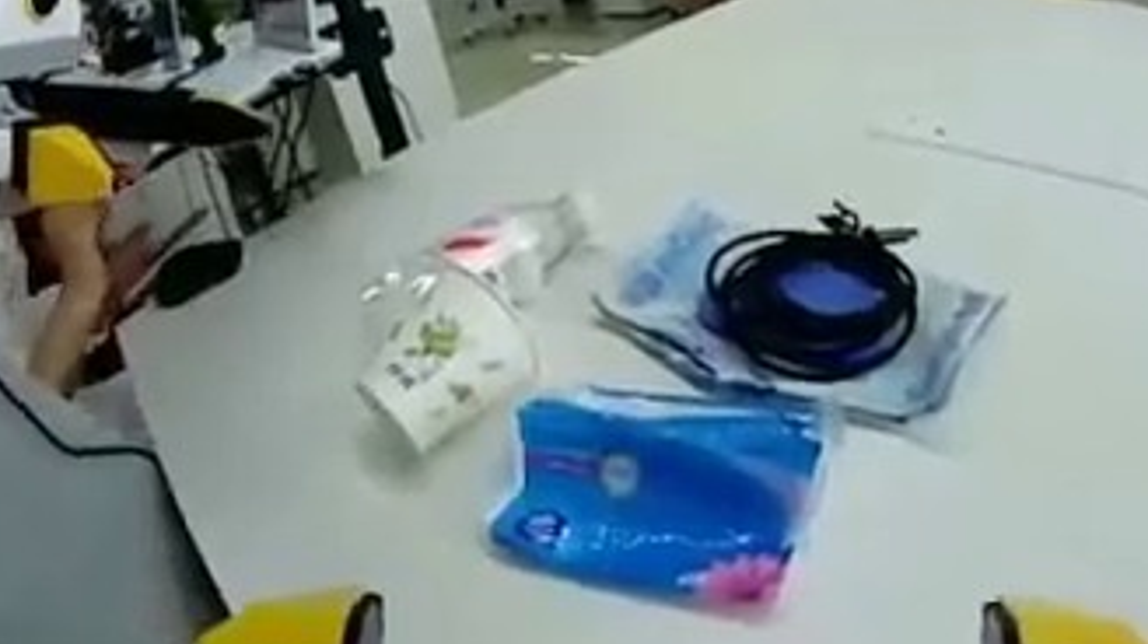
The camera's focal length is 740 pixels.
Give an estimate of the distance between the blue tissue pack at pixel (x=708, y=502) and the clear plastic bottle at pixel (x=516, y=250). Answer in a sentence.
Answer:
The actual distance between the blue tissue pack at pixel (x=708, y=502) and the clear plastic bottle at pixel (x=516, y=250) is close to 22 cm.
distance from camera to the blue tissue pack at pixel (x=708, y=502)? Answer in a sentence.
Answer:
From where the picture was taken, the blue tissue pack at pixel (x=708, y=502) is about 29 cm away.
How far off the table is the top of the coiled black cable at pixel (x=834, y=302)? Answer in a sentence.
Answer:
Measured up from the table, the highest point of the coiled black cable at pixel (x=834, y=302) is at 3 cm.
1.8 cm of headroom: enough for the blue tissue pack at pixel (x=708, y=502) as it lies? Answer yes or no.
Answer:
no
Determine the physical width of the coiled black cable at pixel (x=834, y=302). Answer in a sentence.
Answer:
The span of the coiled black cable at pixel (x=834, y=302) from edge to edge is 11 cm.
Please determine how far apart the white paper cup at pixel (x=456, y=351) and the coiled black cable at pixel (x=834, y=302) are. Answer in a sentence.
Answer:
The Euclidean distance from the white paper cup at pixel (x=456, y=351) to the coiled black cable at pixel (x=834, y=302) measures 20 cm.
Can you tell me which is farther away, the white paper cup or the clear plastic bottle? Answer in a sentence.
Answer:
Comparing how far the white paper cup and the clear plastic bottle are from the camera, the farther is the clear plastic bottle.
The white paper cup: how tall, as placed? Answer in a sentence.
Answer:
In this pose, the height of the white paper cup is 7 cm.
